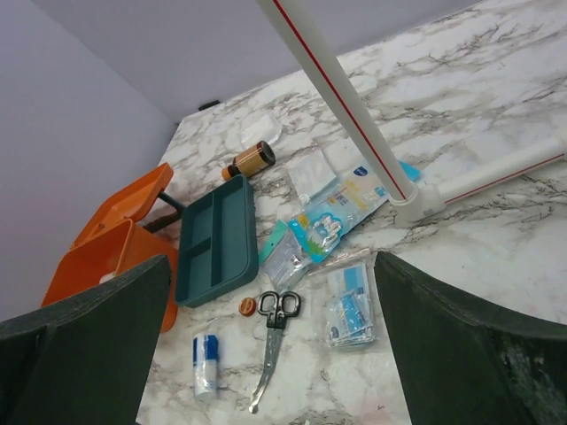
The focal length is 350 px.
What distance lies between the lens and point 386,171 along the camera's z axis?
33.9cm

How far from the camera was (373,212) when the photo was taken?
0.454 meters

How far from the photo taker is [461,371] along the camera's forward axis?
0.076 metres

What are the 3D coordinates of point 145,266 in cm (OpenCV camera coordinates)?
(-5.0, 1.9, 12.4)

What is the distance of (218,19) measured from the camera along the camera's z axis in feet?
2.347

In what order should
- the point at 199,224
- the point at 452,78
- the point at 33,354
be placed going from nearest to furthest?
the point at 33,354 < the point at 452,78 < the point at 199,224

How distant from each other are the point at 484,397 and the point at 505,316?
0.060ft

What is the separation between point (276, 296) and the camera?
1.505ft

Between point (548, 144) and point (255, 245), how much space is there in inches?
15.10

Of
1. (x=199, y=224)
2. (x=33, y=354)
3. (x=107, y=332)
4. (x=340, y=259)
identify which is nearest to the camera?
(x=33, y=354)

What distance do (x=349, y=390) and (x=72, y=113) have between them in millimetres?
861

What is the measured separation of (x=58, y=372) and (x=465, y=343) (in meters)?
0.088

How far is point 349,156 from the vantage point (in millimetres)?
535

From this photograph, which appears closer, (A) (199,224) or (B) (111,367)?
(B) (111,367)

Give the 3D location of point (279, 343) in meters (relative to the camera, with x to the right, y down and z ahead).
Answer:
(-0.008, 0.161, 0.431)

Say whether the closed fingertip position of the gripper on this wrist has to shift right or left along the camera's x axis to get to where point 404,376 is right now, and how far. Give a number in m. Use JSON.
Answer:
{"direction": "right", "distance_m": 0.045}

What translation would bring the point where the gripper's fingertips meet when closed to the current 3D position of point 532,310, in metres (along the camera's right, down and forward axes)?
(0.224, 0.065, 0.154)

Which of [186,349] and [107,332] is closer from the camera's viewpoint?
[107,332]

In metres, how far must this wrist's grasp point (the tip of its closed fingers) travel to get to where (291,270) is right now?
0.314

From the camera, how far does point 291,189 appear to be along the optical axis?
57.4 centimetres

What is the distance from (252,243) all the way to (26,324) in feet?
1.504

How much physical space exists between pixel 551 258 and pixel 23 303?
90.6 cm

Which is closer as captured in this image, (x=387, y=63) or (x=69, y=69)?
(x=387, y=63)

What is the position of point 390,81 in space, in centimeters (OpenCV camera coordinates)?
(17.2, -21.9, 57.2)

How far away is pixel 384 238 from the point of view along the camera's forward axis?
42.6 cm

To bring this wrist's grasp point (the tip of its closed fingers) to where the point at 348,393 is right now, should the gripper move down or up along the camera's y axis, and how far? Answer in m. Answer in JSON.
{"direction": "down", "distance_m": 0.165}

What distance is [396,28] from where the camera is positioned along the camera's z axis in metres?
0.635
